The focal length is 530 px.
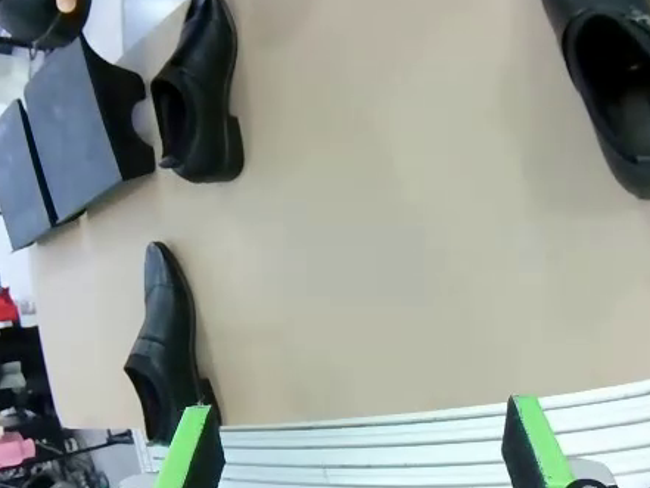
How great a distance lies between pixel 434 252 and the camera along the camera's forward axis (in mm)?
490

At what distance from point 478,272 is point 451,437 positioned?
271 mm

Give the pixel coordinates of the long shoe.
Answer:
(627, 50)

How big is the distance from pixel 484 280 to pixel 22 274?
365.5cm

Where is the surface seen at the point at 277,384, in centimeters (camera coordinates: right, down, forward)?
(-5.6, 16.4, 61.3)

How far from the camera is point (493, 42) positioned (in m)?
0.448

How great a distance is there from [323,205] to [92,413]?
2.142 feet

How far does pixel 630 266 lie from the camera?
1.253 ft

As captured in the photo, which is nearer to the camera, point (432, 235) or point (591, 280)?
point (591, 280)

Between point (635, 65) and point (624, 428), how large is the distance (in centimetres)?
38.0

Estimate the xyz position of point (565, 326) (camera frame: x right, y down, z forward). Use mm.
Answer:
(202, 69, 416)

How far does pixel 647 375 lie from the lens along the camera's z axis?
1.220ft

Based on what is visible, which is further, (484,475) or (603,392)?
(484,475)

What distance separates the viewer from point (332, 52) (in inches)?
21.98

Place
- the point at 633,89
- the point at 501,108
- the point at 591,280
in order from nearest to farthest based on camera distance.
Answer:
1. the point at 633,89
2. the point at 591,280
3. the point at 501,108

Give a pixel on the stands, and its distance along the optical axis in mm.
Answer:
[67, 139], 756 mm

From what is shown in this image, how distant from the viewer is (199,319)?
2.285 ft

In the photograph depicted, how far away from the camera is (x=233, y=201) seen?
0.651 meters

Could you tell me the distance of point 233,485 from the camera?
2.872 ft
